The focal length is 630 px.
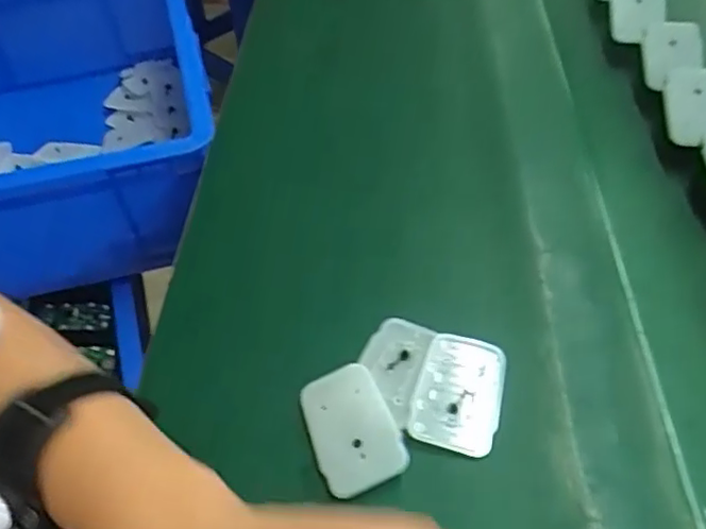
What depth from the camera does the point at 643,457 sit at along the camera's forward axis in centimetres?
31.1

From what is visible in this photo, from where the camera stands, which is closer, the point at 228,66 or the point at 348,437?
the point at 348,437

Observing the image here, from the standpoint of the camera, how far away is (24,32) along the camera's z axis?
71.1cm

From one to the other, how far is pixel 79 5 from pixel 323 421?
594mm

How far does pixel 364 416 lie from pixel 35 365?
16.4 centimetres

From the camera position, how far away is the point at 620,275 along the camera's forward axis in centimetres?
37.6

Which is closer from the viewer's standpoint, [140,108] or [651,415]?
[651,415]

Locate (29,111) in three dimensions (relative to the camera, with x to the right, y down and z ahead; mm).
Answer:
(-382, -181, 748)

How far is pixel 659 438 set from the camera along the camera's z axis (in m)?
0.314

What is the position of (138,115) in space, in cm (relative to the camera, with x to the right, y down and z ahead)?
(-24.4, -17.0, 72.2)

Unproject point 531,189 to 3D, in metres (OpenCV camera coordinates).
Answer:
(0.126, -0.053, 0.450)

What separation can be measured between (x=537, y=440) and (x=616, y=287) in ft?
0.356

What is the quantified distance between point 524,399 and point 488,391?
0.066ft

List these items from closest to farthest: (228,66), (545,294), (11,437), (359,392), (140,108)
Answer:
(11,437)
(359,392)
(545,294)
(140,108)
(228,66)

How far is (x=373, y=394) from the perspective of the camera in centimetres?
34.5

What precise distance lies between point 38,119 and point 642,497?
73.4 cm

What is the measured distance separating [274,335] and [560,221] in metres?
0.386

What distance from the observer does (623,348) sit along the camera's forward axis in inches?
13.73

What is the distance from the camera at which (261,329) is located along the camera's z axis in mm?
715

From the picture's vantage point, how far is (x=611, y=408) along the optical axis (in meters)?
0.332

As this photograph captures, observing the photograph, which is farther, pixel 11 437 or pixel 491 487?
pixel 491 487

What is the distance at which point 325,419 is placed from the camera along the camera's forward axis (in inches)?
13.62

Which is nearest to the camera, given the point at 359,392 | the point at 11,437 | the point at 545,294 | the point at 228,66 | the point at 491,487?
the point at 11,437
